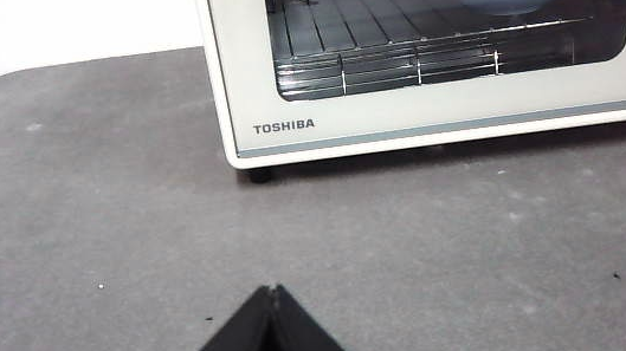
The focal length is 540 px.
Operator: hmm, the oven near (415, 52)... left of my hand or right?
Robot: Right, as far as I can tell.
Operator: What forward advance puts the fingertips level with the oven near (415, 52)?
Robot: Estimated 24.6 cm.
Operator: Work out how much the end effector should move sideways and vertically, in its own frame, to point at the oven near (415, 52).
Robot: You'd move 9.1 cm to the right and 3.6 cm up.
